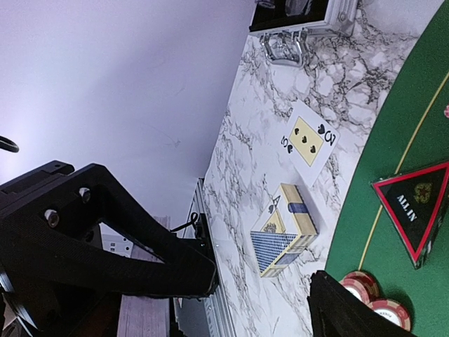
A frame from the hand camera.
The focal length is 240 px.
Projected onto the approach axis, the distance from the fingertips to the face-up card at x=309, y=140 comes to 16 centimeters.
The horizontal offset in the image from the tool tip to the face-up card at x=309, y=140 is 9 centimeters right.
